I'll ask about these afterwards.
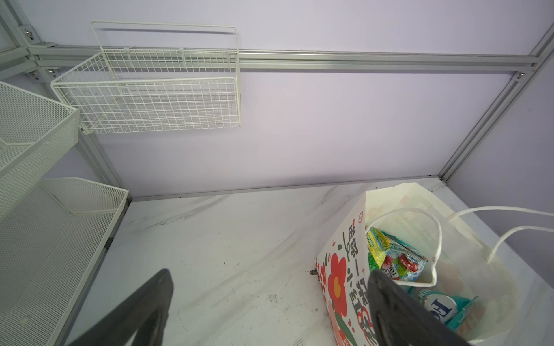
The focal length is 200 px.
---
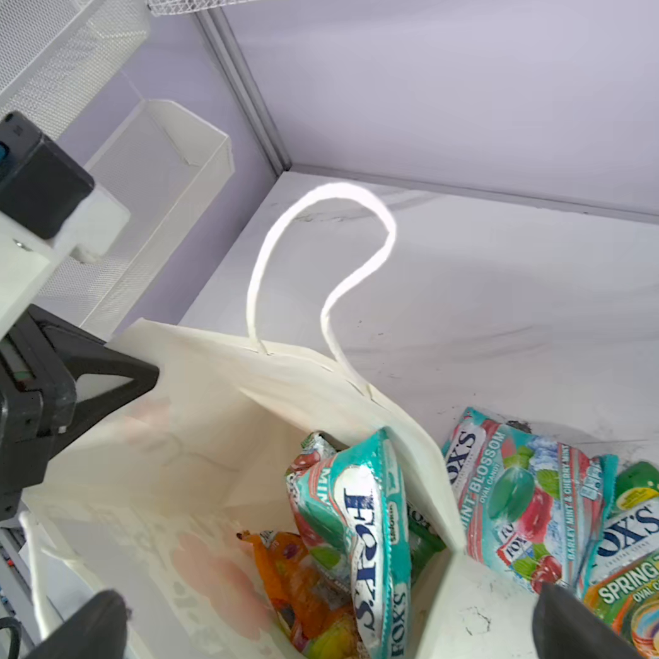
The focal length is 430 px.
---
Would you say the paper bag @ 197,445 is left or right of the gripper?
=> left
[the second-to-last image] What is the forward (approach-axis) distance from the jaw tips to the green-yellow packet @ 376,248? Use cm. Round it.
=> 17 cm
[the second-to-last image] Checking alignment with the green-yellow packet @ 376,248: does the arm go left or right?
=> right
